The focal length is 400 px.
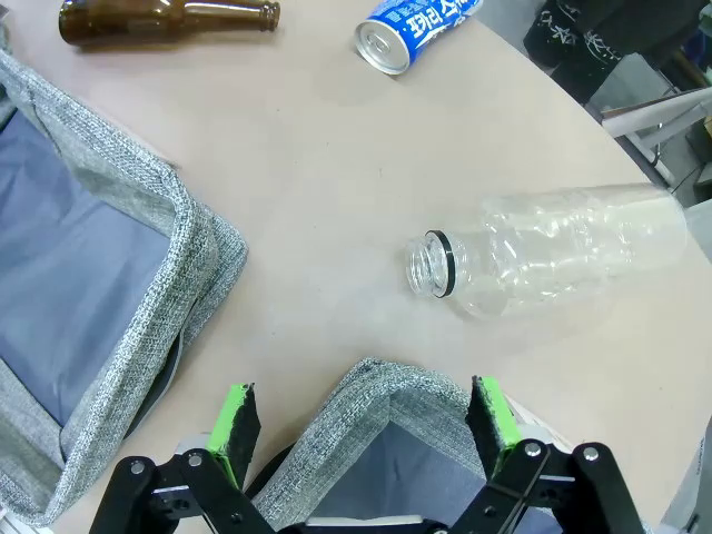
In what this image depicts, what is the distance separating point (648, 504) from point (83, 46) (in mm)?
721

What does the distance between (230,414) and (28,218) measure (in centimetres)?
25.3

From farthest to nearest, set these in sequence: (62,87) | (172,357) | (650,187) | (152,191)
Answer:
1. (650,187)
2. (62,87)
3. (172,357)
4. (152,191)

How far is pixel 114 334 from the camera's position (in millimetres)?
231

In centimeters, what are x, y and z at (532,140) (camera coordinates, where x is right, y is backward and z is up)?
(15.5, -31.2, 11.8)

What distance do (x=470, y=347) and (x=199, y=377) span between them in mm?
189

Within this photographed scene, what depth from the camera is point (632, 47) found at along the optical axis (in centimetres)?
75.8

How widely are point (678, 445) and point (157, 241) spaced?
1.722 feet

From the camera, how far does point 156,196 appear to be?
0.17 m

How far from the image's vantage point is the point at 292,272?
0.869ft

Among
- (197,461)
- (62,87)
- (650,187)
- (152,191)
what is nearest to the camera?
(197,461)

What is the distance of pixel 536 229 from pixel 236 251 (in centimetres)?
23.1

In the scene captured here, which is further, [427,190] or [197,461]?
[427,190]

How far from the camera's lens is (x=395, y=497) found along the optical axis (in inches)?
9.61

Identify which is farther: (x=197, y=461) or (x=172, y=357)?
(x=172, y=357)

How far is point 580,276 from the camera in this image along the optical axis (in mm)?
300

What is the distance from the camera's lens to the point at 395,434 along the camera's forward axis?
0.811 feet

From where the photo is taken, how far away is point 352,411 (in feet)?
0.57

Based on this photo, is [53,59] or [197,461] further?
[53,59]

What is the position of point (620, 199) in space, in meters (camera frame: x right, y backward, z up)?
(0.255, -0.321, 0.073)

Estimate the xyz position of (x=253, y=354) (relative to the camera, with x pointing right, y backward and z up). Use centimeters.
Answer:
(-6.8, -25.2, -5.2)

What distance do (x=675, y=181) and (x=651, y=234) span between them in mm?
1721

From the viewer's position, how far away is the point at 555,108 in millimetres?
324
